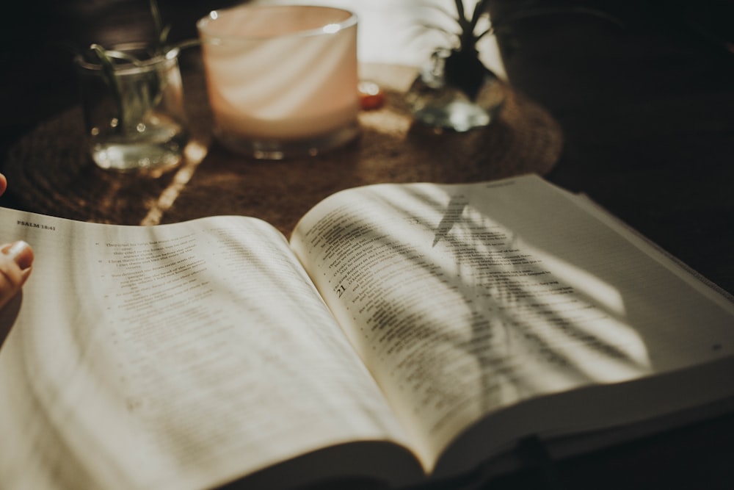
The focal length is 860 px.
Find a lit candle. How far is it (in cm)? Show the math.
Position in the image: (281, 77)
Edge pixels: (199, 31), (356, 120)
Size in the image = sqrt((356 - 199)**2 + (120 - 31)**2) = 180 px
True size ~ 11.7 cm
Distance from the camera = focal length * true size / size in the image = 860 * 11.7 / 180 = 55.9 cm
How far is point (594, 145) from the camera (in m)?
0.604
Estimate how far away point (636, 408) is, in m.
0.376
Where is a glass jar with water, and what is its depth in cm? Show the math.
Position in the image: (133, 106)
Edge pixels: (117, 46), (148, 168)
Size in the image = sqrt((148 - 117)**2 + (168 - 46)**2) = 126 px
True size ~ 8.1 cm
Distance from the camera = focal length * true size / size in the image = 860 * 8.1 / 126 = 55.3 cm
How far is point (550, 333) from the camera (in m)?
0.393
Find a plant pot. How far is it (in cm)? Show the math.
Position in the image: (454, 92)
Edge pixels: (407, 91), (503, 95)
Size in the image = sqrt((503 - 407)**2 + (95 - 91)**2) = 96 px
True size ~ 6.8 cm
Distance from the camera = focal length * true size / size in the image = 860 * 6.8 / 96 = 60.9 cm
